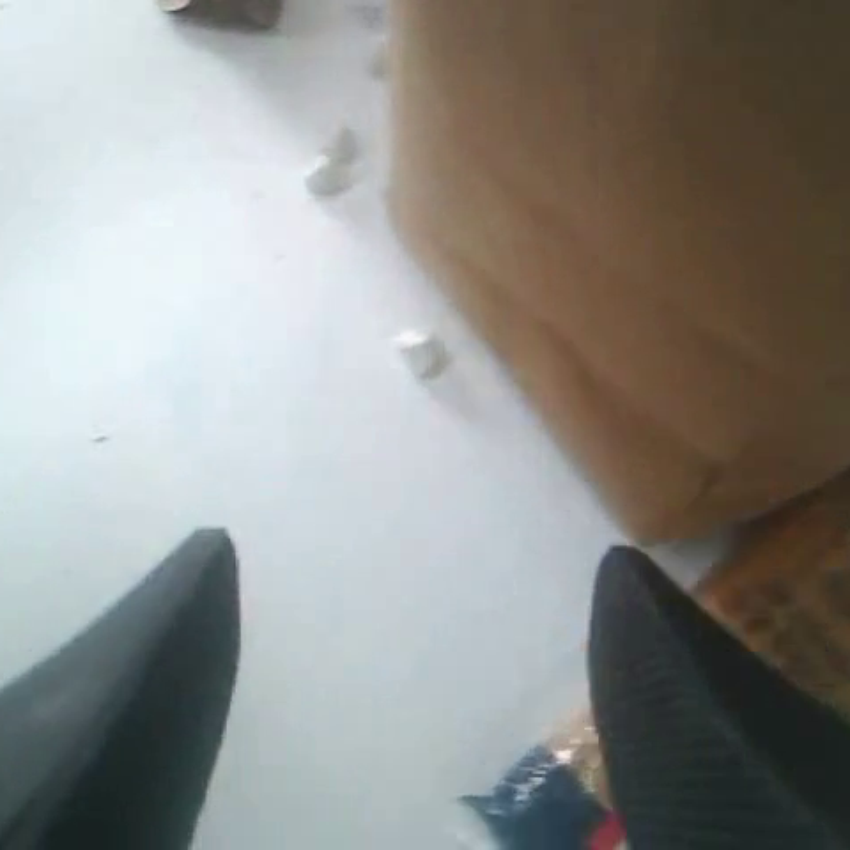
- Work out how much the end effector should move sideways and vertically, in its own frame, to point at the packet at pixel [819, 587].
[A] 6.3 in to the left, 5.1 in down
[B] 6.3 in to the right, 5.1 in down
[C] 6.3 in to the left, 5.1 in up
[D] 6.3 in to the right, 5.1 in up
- B
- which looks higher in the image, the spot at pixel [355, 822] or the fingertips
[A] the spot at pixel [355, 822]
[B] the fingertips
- B
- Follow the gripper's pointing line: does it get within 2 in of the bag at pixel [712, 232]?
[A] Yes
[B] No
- B
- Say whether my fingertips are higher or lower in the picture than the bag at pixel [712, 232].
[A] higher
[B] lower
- B
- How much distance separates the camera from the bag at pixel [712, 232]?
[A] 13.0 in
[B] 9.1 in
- B
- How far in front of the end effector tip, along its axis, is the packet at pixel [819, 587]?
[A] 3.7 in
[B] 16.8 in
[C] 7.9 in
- C
